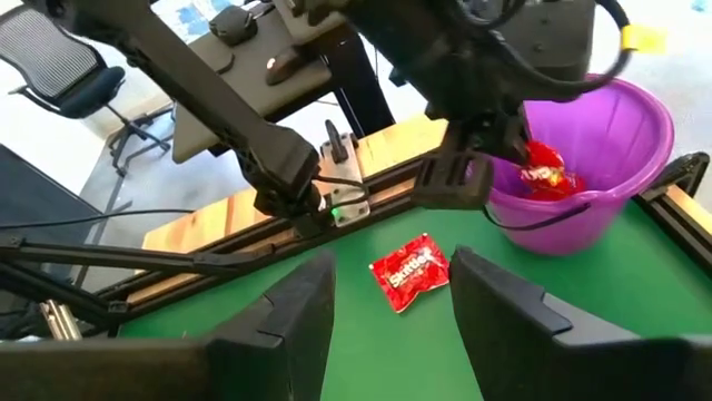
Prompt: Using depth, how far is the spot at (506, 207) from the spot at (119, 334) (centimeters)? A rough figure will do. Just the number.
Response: 59

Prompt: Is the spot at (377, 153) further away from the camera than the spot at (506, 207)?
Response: Yes

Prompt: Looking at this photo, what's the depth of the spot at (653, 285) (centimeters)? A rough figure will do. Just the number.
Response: 33

